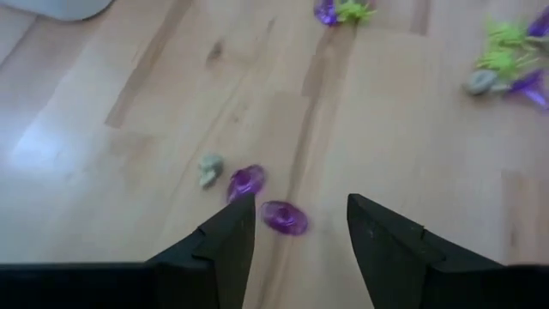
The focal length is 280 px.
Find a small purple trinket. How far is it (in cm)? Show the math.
Location: (283, 217)
Opposite edges: (261, 206), (306, 228)
Apparent size = √((306 - 261)² + (228 - 206)²) = 50 px
Actual size ≈ 2.5 cm
Distance from the camera = focal length · actual size / apparent size = 280 · 2.5 / 50 = 14.0 cm
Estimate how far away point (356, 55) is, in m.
0.172
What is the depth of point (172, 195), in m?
0.145
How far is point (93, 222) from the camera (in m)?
0.142
